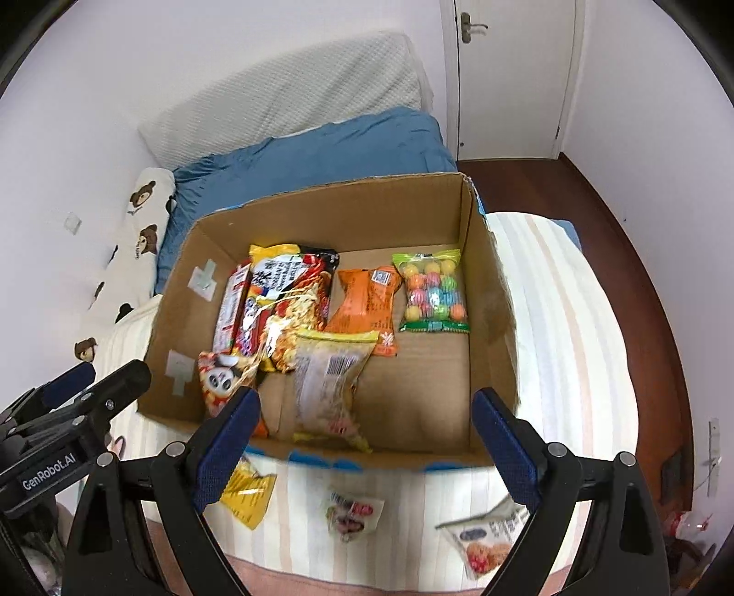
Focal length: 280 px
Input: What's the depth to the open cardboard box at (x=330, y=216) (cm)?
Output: 30.5 cm from the camera.
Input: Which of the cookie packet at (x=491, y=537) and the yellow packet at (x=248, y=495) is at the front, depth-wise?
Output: The cookie packet is nearer.
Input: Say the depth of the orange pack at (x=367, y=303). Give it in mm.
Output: I'd estimate 289 mm.
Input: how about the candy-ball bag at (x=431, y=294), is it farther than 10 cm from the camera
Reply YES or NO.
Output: YES.
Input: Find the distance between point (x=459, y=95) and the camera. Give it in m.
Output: 1.185 m, roughly.
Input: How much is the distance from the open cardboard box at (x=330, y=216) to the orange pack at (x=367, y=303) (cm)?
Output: Around 10.8 cm.
